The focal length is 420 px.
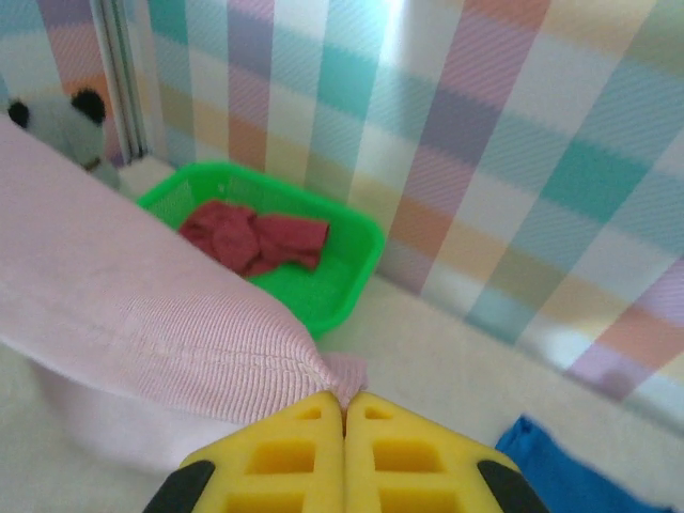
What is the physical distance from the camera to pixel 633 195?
489mm

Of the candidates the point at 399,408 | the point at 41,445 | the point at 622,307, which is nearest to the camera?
the point at 399,408

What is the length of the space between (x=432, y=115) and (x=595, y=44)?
0.637 feet

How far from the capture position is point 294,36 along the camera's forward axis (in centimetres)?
60.2

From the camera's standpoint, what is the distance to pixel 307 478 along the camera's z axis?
59 millimetres

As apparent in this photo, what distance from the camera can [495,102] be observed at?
51.1 centimetres

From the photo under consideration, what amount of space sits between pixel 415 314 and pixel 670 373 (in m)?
0.36

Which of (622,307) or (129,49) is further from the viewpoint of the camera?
(129,49)

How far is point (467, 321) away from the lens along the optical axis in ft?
2.37

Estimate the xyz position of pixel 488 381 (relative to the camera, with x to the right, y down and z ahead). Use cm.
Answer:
(23.0, 18.7, 63.4)

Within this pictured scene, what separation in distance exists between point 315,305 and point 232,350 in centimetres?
55.6

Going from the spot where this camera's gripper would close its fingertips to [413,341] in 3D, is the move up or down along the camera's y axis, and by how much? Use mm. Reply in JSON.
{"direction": "down", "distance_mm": 97}

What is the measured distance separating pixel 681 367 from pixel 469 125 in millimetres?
442

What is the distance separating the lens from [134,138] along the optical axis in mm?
907

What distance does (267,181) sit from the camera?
0.74 meters

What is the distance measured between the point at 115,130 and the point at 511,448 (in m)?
0.93

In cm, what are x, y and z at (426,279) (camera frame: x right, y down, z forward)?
(15.4, 3.7, 72.1)

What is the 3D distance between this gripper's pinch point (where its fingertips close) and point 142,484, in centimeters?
48.0

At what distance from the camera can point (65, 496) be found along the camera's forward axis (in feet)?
1.45

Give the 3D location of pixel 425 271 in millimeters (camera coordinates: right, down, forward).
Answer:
(151, 24, 713)

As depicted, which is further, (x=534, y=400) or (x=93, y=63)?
(x=93, y=63)

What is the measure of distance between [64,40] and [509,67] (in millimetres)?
717

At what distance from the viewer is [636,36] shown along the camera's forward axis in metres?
0.41

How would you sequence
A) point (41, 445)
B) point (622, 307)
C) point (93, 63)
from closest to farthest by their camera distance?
point (41, 445)
point (622, 307)
point (93, 63)

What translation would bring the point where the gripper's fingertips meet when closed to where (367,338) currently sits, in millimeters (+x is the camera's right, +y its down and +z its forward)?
(45, 90, 561)

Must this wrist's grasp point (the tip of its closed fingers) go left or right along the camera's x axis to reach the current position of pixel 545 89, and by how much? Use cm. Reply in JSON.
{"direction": "right", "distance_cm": 23.7}

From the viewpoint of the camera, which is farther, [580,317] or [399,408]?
[580,317]
